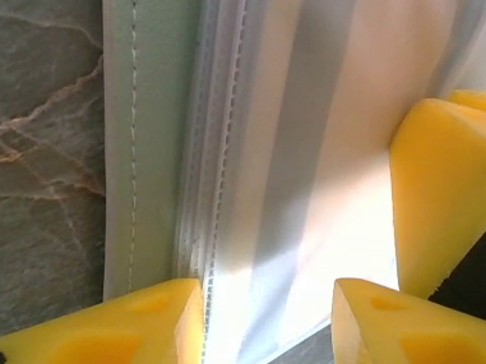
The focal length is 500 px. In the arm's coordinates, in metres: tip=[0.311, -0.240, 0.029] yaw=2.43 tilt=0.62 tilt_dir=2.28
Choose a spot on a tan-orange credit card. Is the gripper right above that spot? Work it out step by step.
Tan-orange credit card: pixel (369, 88)
Spot straight below the gripper: (243, 273)
Error right in the picture ≈ 0.029 m
Error up in the picture ≈ 0.032 m
Picture right, in the arm's axes = (cos(yaw), sin(yaw)) = (cos(2.43), sin(2.43)) = (-0.757, 0.653)
Picture up, in the arm's axes = (-sin(yaw), cos(yaw)) = (-0.653, -0.757)
Move = error right · picture right + error up · picture up = 0.029 · (-0.757, 0.653) + 0.032 · (-0.653, -0.757) = (-0.043, -0.005) m
Goal = tip + move = (0.311, -0.240) + (-0.043, -0.005) = (0.268, -0.245) m
Length of the move = √((-0.043)² + (-0.005)²) = 0.043 m
Lined up (within 0.02 m)? 0.043 ≥ 0.02, so no
